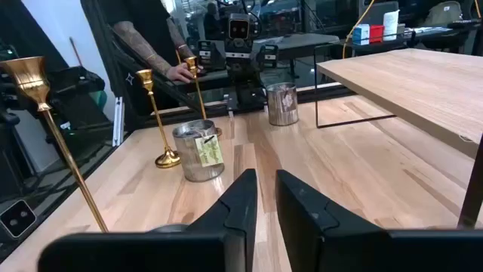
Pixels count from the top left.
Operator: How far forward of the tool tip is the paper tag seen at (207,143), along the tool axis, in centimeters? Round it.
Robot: 28 centimeters more.
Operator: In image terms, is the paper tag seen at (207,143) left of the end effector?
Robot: Yep
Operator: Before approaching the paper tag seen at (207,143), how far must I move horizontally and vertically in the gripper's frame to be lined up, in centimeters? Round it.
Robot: Move 8 centimeters left and 10 centimeters down.
